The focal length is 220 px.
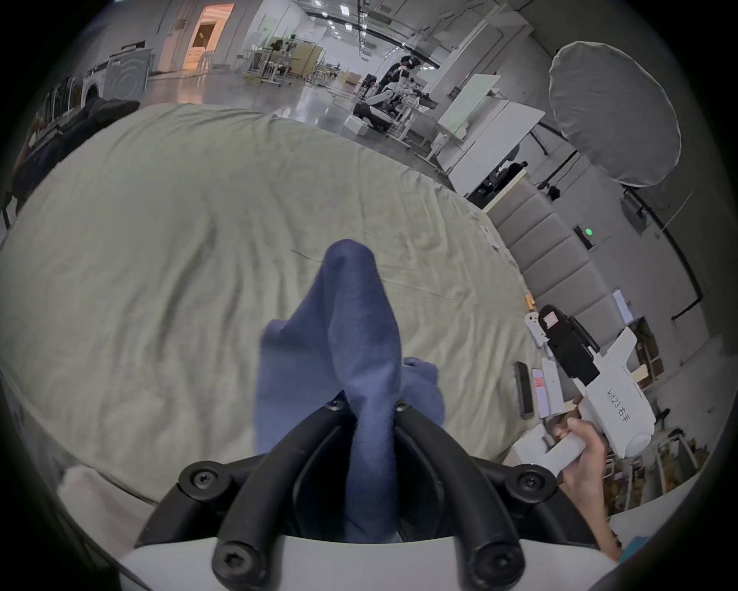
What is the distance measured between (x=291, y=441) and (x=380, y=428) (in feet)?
0.120

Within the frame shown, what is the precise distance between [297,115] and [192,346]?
129.55 inches

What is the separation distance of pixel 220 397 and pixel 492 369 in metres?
0.526

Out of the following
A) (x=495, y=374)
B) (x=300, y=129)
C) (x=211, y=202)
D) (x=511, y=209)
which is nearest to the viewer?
(x=211, y=202)

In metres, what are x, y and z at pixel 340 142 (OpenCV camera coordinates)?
(-0.116, -0.625, 0.745)

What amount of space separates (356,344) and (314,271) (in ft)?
0.863

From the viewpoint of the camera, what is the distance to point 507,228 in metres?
1.016

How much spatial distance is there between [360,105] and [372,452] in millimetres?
4263

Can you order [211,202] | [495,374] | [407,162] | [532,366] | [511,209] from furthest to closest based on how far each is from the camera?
[407,162] > [511,209] > [532,366] > [495,374] > [211,202]

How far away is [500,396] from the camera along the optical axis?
415 mm

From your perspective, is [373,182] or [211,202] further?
[373,182]

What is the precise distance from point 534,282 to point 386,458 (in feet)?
3.591

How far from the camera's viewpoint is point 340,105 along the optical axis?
3.432 metres

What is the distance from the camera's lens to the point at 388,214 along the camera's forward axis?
568 millimetres

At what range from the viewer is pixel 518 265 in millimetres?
933

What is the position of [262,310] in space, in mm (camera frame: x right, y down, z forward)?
(-143, 19, 272)

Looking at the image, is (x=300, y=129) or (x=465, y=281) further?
(x=300, y=129)

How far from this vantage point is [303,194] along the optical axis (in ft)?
1.456

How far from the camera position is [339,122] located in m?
2.641

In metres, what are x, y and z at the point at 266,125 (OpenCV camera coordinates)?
(-0.373, -0.622, 0.578)

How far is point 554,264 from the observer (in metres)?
0.754

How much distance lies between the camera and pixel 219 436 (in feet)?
0.551

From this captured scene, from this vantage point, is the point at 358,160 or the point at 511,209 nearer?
the point at 358,160
